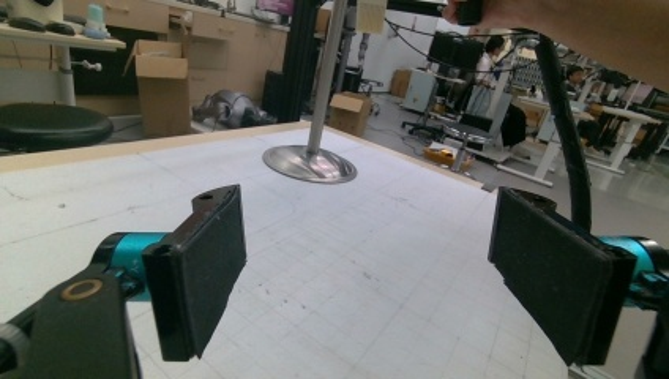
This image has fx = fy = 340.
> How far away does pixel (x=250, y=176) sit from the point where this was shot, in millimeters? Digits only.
456
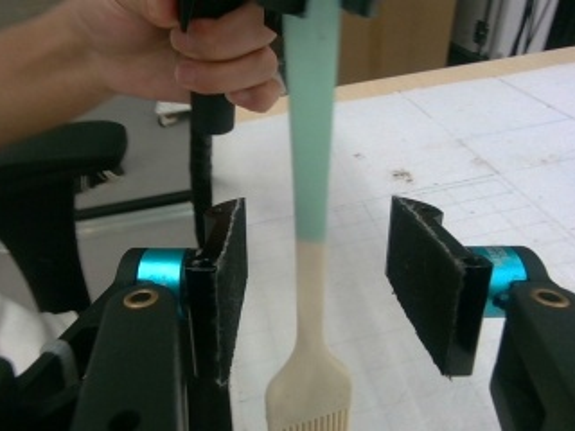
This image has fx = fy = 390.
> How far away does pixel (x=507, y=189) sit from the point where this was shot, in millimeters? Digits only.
325
